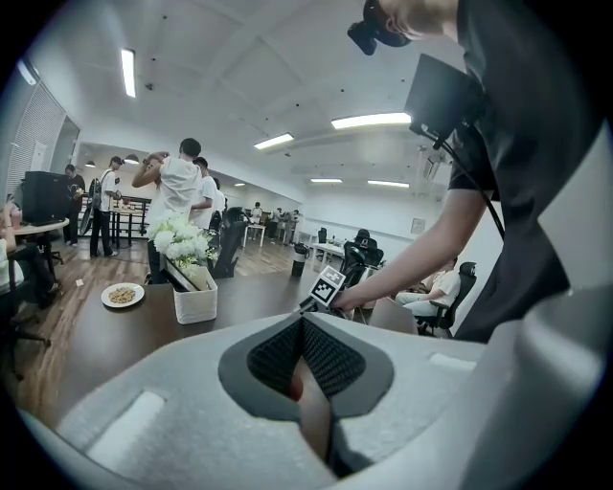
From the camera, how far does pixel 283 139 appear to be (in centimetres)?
277.5

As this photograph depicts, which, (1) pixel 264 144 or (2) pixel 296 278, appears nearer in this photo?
(2) pixel 296 278

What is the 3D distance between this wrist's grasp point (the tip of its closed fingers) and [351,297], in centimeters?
29.8

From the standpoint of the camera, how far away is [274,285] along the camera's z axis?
0.733 meters

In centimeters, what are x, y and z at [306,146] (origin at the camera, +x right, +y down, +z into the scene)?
(8.4, -287.1, 388.4)

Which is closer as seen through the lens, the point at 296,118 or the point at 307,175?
the point at 296,118

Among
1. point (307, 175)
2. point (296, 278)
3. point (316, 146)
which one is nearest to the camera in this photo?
point (296, 278)

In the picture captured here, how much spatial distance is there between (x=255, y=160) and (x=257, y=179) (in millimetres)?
662

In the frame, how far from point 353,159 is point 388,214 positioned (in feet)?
7.179

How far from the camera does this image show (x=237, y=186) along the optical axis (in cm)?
477.0

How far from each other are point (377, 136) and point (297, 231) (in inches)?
168.93

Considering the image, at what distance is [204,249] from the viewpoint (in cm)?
39.6

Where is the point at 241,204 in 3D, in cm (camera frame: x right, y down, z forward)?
(-228.1, -142.5, 507.0)

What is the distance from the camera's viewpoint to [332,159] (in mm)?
4265

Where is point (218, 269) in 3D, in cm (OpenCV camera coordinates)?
(-61.3, 19.6, 96.0)

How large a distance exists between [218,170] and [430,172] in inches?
217.95

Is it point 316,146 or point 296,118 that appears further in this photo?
point 316,146

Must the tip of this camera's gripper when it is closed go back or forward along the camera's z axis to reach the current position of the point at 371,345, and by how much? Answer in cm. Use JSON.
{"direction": "back", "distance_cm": 5.7}

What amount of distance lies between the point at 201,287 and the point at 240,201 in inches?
205.63

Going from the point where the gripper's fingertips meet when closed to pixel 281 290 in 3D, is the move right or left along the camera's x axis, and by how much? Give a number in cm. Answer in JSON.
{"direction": "left", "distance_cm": 11.8}

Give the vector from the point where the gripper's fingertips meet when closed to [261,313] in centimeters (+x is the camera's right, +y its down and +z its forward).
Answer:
(-15.9, 20.2, 36.9)

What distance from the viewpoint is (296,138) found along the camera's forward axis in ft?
11.957

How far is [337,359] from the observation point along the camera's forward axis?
0.062 metres

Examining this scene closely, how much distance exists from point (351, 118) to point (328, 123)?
4.571ft

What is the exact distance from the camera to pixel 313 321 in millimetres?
91

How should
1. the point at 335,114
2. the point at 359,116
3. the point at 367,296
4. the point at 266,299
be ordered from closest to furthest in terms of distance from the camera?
1. the point at 367,296
2. the point at 266,299
3. the point at 359,116
4. the point at 335,114

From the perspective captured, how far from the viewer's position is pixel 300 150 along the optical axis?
4.176m
